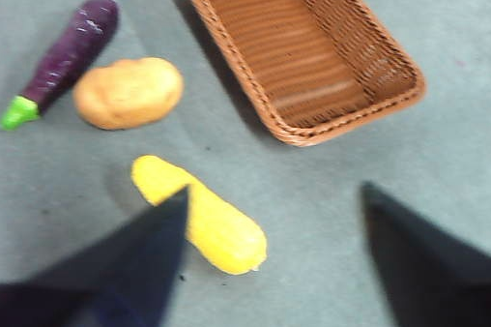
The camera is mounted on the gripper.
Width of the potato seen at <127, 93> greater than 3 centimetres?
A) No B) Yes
B
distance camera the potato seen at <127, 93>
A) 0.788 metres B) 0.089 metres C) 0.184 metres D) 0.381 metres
D
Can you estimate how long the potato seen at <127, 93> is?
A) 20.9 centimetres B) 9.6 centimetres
B
